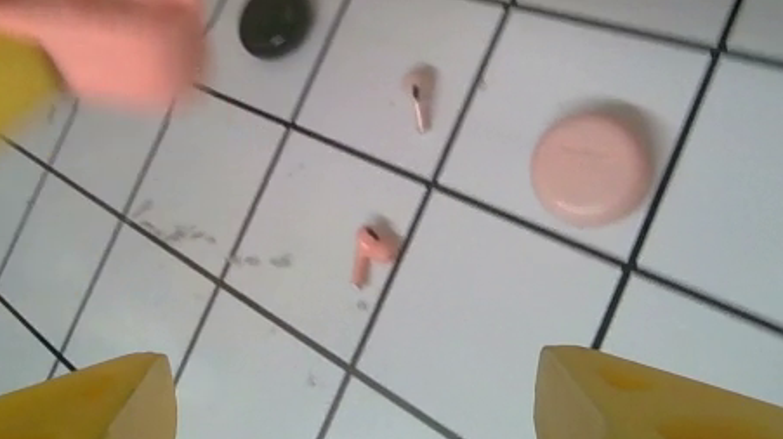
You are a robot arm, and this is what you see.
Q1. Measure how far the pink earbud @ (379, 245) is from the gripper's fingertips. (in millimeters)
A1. 247mm

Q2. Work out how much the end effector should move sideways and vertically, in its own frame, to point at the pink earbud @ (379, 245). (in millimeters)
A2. right by 17mm, down by 129mm

